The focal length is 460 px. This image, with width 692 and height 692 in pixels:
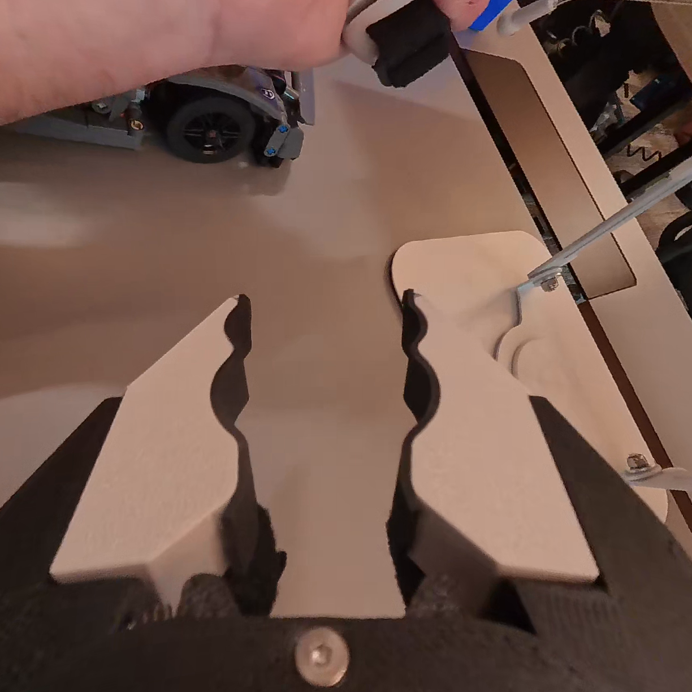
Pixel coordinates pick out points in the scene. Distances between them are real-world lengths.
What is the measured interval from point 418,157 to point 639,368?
9.72 inches

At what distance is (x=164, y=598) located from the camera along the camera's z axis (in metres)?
0.064

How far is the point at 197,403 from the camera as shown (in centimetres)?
8.8

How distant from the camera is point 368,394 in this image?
23.7cm

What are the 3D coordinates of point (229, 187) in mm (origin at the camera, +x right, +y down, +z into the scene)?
(-62, -83, 236)

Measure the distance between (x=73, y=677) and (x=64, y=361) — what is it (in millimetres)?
150

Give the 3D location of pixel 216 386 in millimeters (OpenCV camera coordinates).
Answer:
(-27, 8, 93)

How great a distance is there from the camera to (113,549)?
0.205 feet

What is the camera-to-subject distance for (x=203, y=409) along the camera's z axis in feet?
0.285

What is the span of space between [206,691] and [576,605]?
46 mm

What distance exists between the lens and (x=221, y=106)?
20.1 centimetres

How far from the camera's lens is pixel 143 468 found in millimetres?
74

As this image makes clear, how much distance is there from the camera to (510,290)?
1.060ft

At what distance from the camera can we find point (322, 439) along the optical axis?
0.215 m

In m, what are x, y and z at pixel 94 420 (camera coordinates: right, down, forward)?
(-0.047, 0.014, 0.083)
